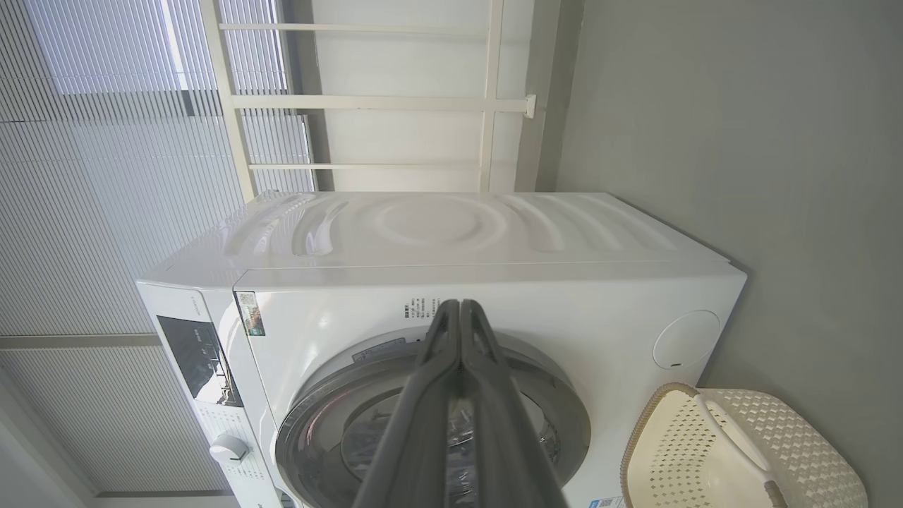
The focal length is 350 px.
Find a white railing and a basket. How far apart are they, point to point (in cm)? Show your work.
White railing: at (490, 104), depth ~ 105.0 cm
Basket: at (766, 471), depth ~ 31.5 cm
Offset across the image ~ 68.6 cm
Depth offset = 105.0 - 31.5 = 73.5 cm
Straight-line distance = sqrt(offset across the image**2 + depth offset**2) = sqrt(68.6**2 + 73.5**2) = 100.5 cm
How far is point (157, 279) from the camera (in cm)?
41.0
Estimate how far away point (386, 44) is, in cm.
101.8
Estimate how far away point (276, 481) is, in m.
0.56
